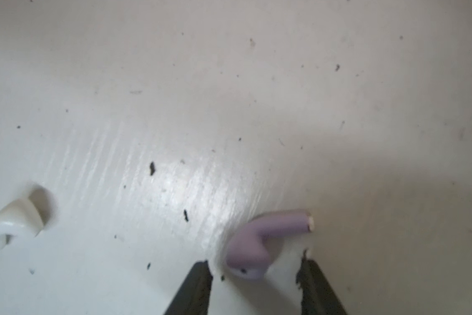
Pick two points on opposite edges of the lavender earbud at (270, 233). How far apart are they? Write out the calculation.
True size ≈ 3.2 cm
Endpoints: (231, 271), (296, 210)
Apparent size = √((296 - 231)² + (271 - 210)²) = 89 px
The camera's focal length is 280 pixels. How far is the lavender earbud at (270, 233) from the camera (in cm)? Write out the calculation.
Distance = focal length · true size / apparent size = 280 · 3.2 / 89 = 10.1 cm
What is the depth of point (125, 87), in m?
0.107
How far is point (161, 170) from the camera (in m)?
0.107
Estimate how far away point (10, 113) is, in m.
0.119
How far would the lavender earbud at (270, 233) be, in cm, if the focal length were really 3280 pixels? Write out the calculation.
Distance = focal length · true size / apparent size = 3280 · 3.2 / 89 = 117.9 cm
